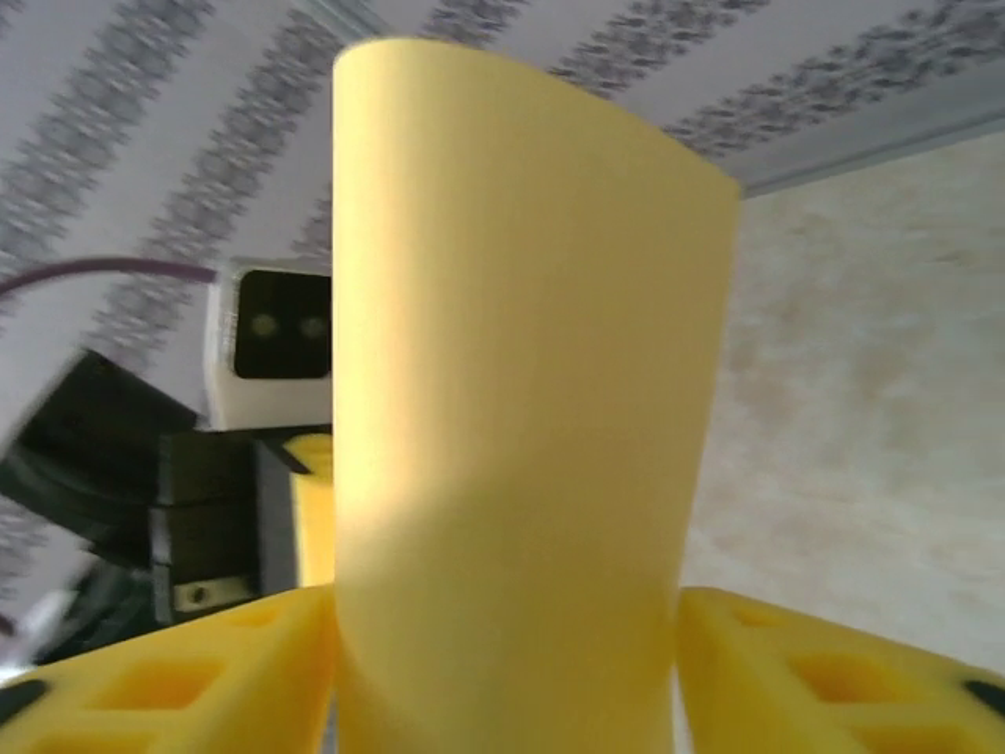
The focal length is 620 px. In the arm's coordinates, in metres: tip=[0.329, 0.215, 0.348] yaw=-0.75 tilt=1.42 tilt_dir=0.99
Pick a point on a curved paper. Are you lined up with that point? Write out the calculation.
Curved paper: at (518, 391)
Where the gripper would land, going straight down: (507, 617)
Offset right in the picture ≈ 0.029 m
Offset up in the picture ≈ 0.007 m
Picture right, in the arm's axes = (cos(yaw), sin(yaw)) = (cos(-0.75), sin(-0.75)) = (0.732, -0.682)
Picture up, in the arm's axes = (-sin(yaw), cos(yaw)) = (0.682, 0.732)
Move = offset right × picture right + offset up × picture up = 0.029 × (0.732, -0.682) + 0.007 × (0.682, 0.732) = (0.026, -0.015) m
New position = tip + move = (0.329, 0.215) + (0.026, -0.015) = (0.355, 0.200) m
Distance to move = √(0.026² + (-0.015)²) = 0.030 m
Lined up (within 0.02 m)? 0.030 ≥ 0.02, so no
